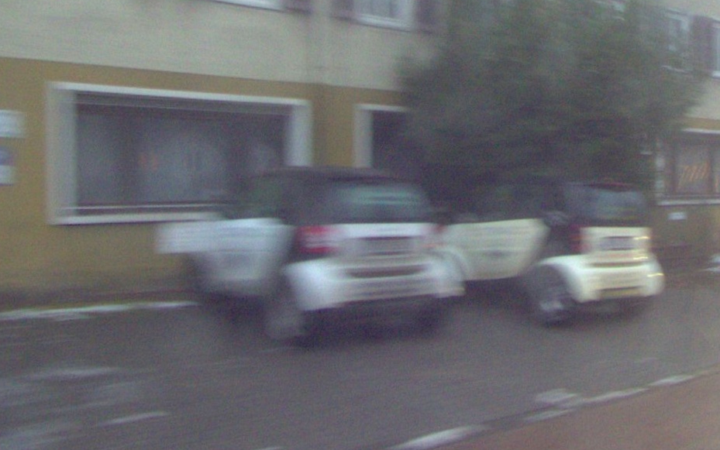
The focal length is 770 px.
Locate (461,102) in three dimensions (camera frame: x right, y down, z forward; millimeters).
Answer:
(1442, -1672, 10784)

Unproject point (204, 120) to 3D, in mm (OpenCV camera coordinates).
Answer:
(-2114, -1393, 10921)

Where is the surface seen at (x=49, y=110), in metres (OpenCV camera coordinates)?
(-3.56, -1.29, 9.36)

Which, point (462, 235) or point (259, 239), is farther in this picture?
point (462, 235)

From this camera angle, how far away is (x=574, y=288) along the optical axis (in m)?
7.74

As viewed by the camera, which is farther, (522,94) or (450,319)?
(522,94)

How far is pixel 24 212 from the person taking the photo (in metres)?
9.29

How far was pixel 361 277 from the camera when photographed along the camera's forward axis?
6696mm

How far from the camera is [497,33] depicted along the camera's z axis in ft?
35.2

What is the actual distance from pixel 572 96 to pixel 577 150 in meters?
0.89

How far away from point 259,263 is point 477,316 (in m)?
2.53

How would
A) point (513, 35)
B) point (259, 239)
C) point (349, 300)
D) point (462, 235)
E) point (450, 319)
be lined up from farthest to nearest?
point (513, 35) > point (462, 235) > point (450, 319) > point (259, 239) > point (349, 300)

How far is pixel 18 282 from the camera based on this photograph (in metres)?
9.26

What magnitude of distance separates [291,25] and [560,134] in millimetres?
4050

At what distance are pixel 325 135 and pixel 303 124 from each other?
1.23 feet

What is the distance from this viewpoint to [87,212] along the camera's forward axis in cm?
980

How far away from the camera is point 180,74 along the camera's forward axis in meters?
10.1

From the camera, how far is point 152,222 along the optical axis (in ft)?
33.0

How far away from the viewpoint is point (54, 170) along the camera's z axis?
30.9ft

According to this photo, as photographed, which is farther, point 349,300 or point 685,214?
point 685,214

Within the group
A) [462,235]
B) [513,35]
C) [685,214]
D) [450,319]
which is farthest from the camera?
[685,214]

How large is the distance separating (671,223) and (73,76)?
468 inches

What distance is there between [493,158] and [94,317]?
537 cm
